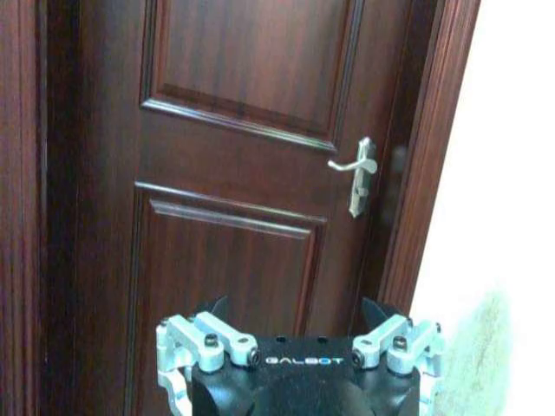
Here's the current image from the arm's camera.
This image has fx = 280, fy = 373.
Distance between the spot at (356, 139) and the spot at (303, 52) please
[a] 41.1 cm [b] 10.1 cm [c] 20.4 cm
c
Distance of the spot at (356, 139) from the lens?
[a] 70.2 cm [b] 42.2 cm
a
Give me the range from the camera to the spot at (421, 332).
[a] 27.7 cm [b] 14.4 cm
b
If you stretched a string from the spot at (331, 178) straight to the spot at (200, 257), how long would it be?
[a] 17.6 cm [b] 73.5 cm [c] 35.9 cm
c
